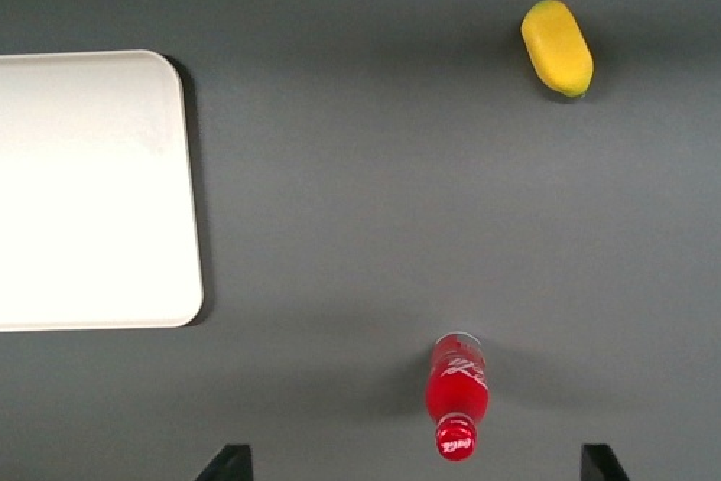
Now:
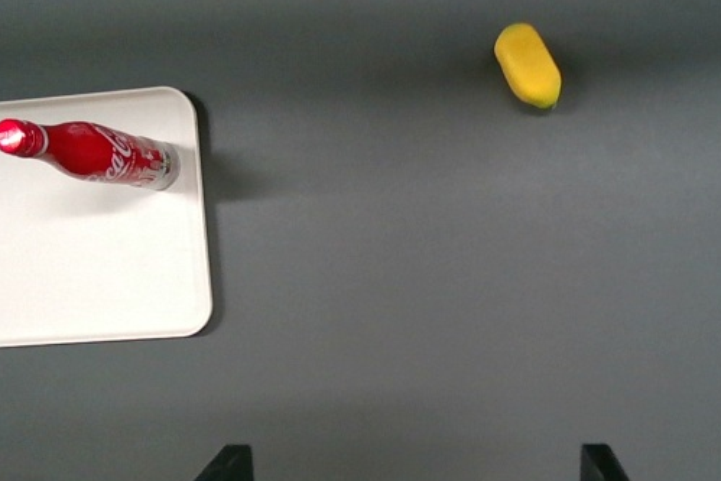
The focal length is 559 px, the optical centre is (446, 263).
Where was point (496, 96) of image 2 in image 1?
[519, 79]
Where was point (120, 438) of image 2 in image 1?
[106, 428]
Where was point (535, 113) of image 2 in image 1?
[561, 100]
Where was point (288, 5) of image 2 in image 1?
out of view
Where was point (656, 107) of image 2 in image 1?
[690, 99]
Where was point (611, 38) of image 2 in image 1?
[648, 19]
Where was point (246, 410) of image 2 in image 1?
[241, 403]
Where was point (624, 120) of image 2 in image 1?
[655, 112]
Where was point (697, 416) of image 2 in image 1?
[703, 419]
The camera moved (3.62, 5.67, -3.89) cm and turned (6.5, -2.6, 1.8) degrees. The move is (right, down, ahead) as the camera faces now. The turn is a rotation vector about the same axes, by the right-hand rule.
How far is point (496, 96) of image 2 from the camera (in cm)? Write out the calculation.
In image 1: (519, 79)
Lens distortion: small
Corrected for the turn = (519, 79) rotated by (-6.5, 2.6, -1.8) degrees = (538, 144)
Parallax in y = 144 - 96 = 48 px
Pixels from centre = 144 - 263 = -119 px
Depth = (focal length * move down - pixels from centre * move ahead) / parallax = (559 * 5.67 - (-119) * (-3.89)) / 48 = (3169.53 - 462.91) / 48 = 2706.62 / 48 = 56.4 cm
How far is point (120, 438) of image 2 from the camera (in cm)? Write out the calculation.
In image 1: (106, 428)
Lens distortion: small
Corrected for the turn = (106, 428) rotated by (-6.5, 2.6, -1.8) degrees = (133, 505)
Parallax in y = 505 - 438 = 67 px
Pixels from centre = 505 - 263 = 242 px
Depth = (focal length * move down - pixels from centre * move ahead) / parallax = (559 * 5.67 - 242 * (-3.89)) / 67 = (3169.53 - (-941.38)) / 67 = 4110.91 / 67 = 61.4 cm
